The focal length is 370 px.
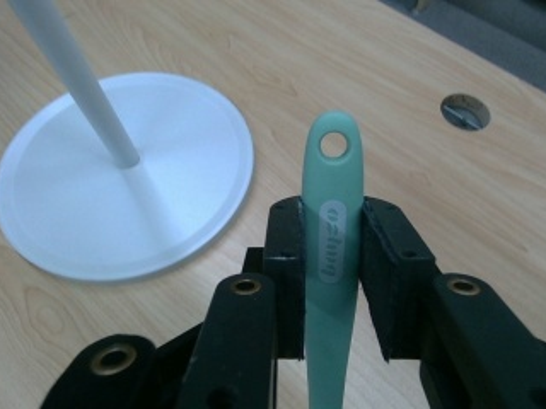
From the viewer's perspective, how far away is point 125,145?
295 millimetres

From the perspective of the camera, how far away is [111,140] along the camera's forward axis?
11.21 inches

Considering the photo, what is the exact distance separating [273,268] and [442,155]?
1.000 feet

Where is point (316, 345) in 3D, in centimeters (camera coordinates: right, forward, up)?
(1.4, 11.9, -4.5)

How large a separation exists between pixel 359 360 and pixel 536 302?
0.14 metres

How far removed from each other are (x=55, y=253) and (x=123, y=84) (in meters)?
0.17

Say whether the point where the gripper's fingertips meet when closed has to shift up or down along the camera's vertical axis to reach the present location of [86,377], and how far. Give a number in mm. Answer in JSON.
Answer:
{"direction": "down", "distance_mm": 19}

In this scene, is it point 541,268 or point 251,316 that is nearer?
point 251,316

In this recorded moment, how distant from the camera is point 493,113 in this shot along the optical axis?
35.4 centimetres

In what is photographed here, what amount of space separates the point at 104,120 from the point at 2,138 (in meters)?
0.14

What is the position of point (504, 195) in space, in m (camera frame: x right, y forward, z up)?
(0.202, 0.308, 0.008)

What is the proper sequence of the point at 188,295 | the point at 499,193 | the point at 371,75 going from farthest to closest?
the point at 371,75 → the point at 499,193 → the point at 188,295

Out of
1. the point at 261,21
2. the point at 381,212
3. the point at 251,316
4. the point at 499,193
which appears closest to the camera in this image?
the point at 251,316

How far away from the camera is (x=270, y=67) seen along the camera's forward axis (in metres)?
0.39

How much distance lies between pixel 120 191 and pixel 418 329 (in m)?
0.28

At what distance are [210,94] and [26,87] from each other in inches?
7.17

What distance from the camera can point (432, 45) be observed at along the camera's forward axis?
403mm

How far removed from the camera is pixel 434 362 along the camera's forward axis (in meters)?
0.07

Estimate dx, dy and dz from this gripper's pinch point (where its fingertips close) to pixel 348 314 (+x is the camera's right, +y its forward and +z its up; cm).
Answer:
(0.6, 0.1, -2.7)

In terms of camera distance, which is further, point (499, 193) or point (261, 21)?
point (261, 21)

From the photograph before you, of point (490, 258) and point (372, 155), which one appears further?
point (372, 155)

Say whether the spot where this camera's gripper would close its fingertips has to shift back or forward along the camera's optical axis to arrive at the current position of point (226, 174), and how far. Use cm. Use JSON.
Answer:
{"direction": "forward", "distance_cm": 20.0}

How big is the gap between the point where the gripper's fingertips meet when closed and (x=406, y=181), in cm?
23.1

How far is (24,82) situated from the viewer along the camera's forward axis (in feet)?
1.24

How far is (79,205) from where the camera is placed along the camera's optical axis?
0.981 ft

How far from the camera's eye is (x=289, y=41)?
40.7 centimetres

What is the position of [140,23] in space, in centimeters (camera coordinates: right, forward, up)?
(-14.6, 42.2, 20.3)
